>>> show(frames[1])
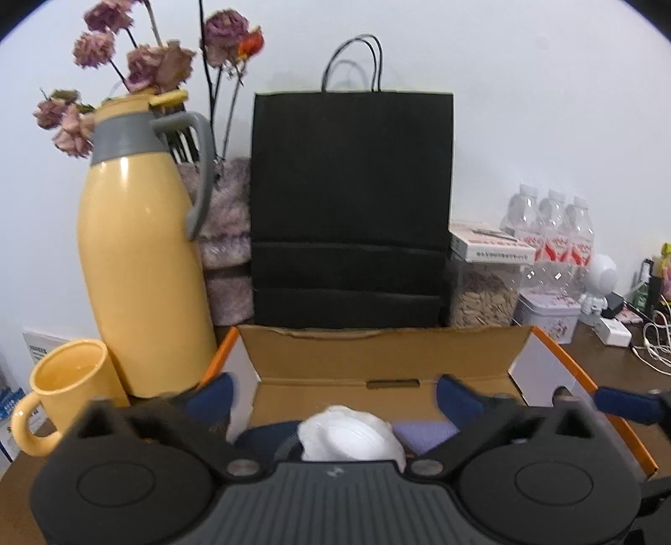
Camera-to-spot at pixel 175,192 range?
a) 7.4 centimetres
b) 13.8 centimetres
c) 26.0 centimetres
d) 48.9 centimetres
c)
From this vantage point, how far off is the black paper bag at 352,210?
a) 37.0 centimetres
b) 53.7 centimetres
a)
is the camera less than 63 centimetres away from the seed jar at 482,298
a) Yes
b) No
a)
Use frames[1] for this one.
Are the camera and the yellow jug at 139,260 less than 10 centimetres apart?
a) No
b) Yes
a)
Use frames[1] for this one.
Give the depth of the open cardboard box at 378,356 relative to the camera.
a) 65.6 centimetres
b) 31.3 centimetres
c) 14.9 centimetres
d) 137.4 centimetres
b)
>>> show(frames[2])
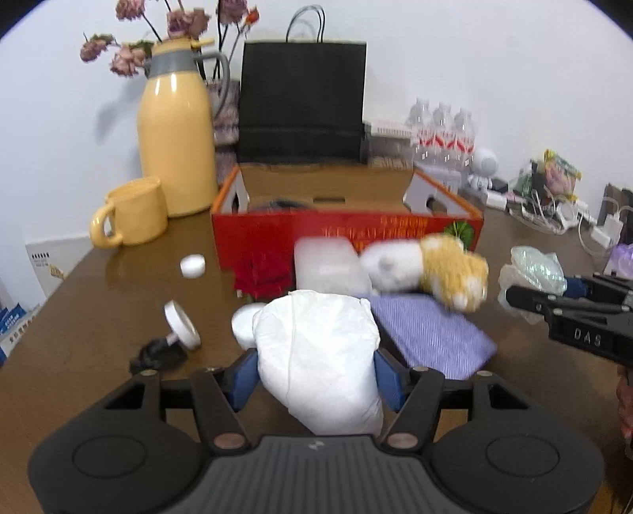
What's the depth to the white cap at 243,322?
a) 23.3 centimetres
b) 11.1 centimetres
a)
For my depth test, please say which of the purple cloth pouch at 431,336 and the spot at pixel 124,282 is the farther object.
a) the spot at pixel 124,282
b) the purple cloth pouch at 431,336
a)
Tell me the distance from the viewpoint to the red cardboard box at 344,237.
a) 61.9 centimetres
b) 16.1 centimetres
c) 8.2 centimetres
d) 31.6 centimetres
d)
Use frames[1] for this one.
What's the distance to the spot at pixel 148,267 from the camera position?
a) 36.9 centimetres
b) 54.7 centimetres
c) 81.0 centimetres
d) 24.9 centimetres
d)
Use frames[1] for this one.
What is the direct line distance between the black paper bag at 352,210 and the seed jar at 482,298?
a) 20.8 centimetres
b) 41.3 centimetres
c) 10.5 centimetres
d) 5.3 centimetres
a)
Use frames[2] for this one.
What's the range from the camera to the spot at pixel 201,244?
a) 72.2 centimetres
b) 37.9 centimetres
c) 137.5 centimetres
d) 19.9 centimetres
b)
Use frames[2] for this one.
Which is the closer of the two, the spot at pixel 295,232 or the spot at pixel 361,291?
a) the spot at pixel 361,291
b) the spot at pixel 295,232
a)
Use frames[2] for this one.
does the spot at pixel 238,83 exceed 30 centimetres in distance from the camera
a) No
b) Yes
b)
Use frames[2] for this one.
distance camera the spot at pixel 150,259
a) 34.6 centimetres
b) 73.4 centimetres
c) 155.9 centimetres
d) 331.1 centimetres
a)
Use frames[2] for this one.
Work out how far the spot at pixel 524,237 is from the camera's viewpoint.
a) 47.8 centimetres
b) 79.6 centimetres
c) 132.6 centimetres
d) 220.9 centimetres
a)
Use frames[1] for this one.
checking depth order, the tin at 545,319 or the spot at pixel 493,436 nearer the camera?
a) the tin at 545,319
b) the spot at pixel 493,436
b)
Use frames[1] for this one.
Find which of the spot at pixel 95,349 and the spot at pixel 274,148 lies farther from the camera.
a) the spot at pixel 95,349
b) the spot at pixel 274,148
b)
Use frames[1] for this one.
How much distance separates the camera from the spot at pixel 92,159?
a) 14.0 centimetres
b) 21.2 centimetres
b)
